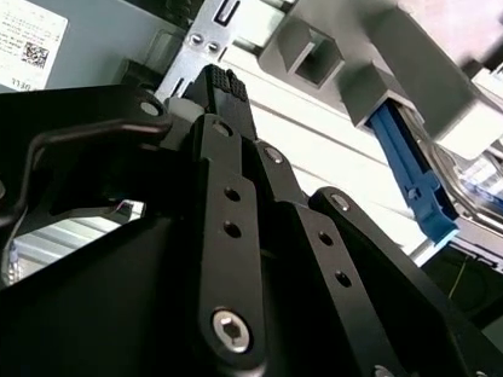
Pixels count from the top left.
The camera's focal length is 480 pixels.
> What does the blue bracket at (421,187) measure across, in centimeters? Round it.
2 cm
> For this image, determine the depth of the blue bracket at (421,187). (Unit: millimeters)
277 mm
